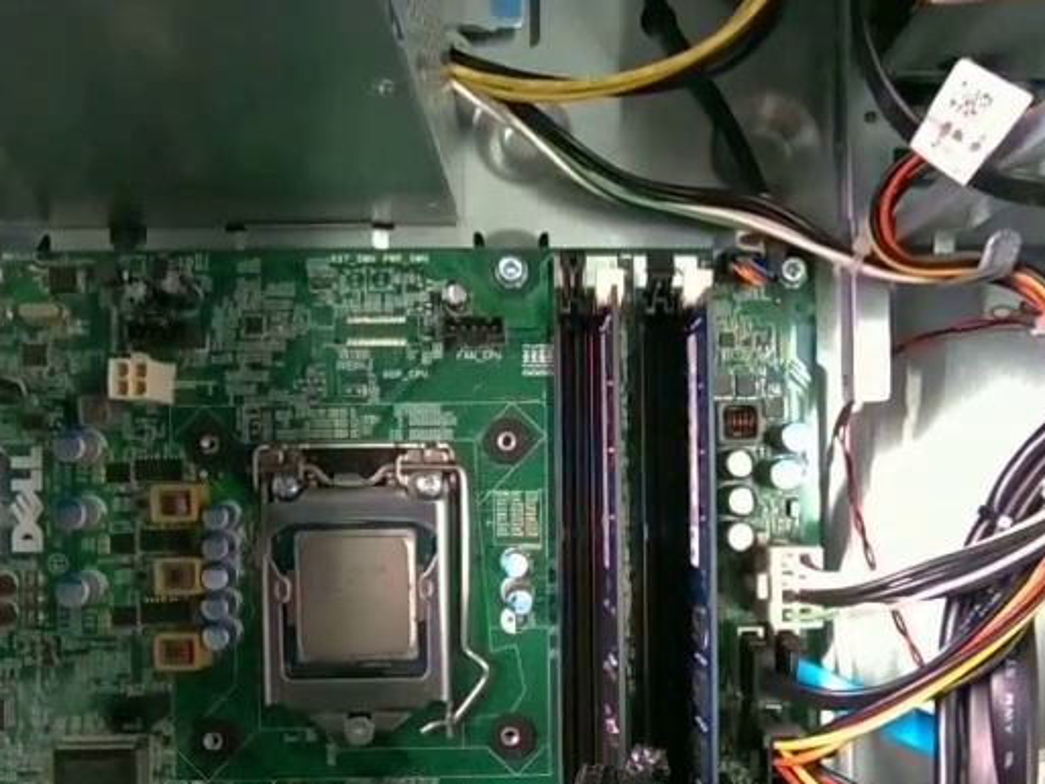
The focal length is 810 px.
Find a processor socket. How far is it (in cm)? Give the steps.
Position in the image: (357, 607)
Opposite edges: (354, 531), (357, 665)
Span in pixels = √((357 − 354)² + (665 − 531)²) = 134 px
Actual span ≈ 3.3 cm
Distance = focal length × actual span / span in pixels = 810 × 3.3 / 134 = 19.9 cm
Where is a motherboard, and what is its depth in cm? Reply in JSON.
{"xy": [100, 595], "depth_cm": 20.2}
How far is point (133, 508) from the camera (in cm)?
20.3
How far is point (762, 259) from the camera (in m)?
0.204
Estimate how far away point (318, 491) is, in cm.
20.0
